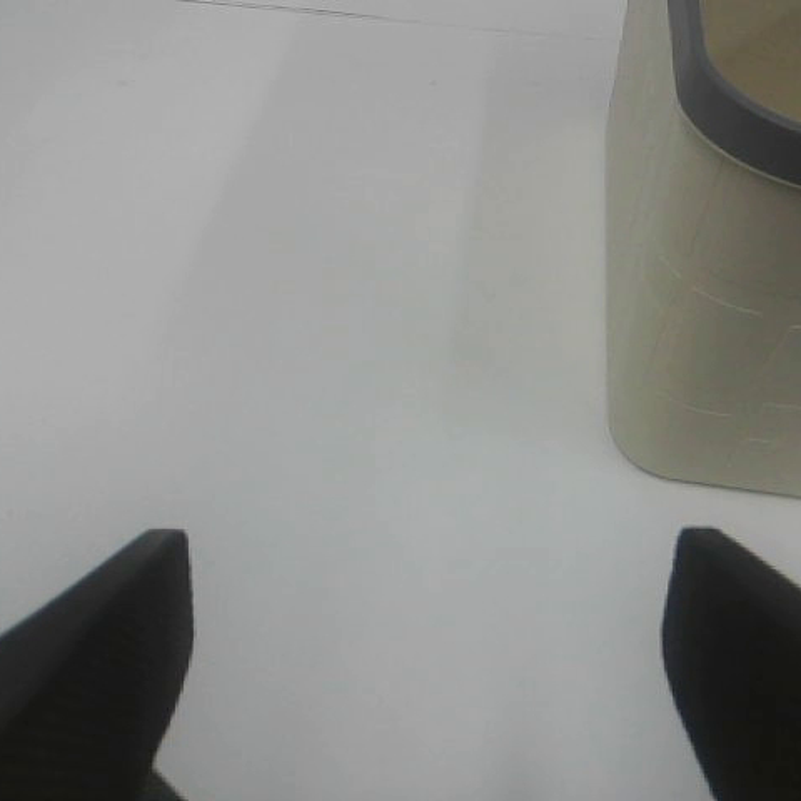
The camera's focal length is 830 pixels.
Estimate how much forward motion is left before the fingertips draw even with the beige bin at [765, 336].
206 mm
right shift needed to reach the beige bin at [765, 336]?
yes
